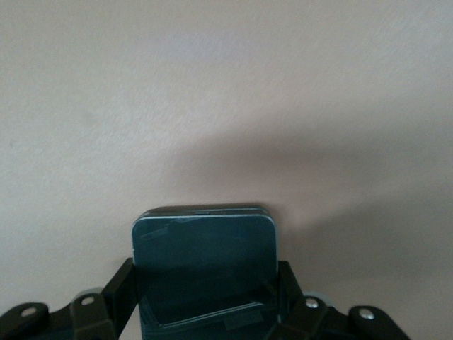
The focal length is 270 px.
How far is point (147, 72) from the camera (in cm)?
14.9
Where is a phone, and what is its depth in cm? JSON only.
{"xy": [205, 260], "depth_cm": 13.7}
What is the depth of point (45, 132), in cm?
15.5
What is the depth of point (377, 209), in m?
0.149
